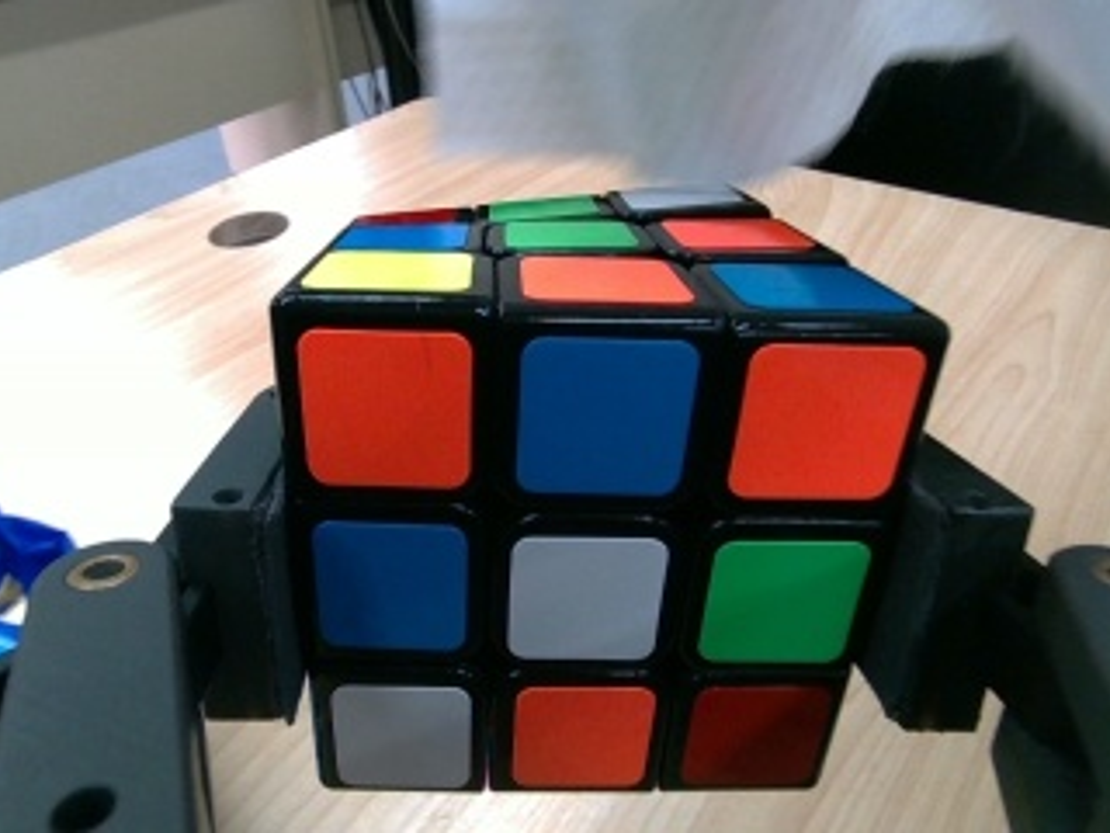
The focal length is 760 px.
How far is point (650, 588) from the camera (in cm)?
7.9
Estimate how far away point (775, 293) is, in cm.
7.4
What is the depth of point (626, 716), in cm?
8.4
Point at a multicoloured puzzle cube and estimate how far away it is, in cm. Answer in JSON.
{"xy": [608, 380], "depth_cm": 7.0}
